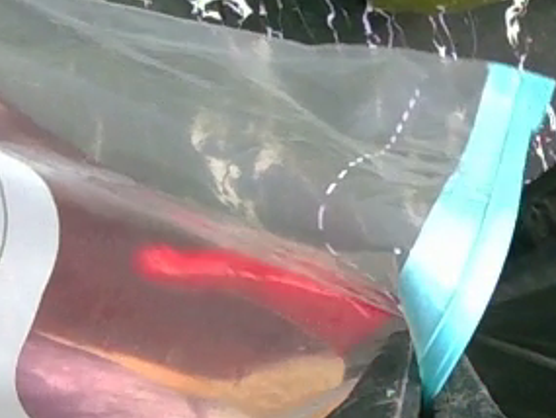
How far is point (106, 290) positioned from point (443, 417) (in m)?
0.111

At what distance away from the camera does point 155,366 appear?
189mm

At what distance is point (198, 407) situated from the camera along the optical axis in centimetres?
18.6

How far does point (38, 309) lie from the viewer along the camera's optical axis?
201 millimetres

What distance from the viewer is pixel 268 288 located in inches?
6.97

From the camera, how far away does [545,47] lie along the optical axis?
0.625 meters

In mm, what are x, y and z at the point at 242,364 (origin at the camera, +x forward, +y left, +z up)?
(179, 7, -33)

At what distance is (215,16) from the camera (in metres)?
0.428

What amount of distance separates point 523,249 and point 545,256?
0.80 inches

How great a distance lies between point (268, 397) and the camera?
17.8 centimetres

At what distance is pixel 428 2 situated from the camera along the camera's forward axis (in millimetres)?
473

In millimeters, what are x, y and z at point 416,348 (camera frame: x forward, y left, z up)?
(122, -21, -21)

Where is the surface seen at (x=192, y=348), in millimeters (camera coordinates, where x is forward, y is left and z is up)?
(184, 17, -30)

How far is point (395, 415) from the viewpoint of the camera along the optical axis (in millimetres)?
100
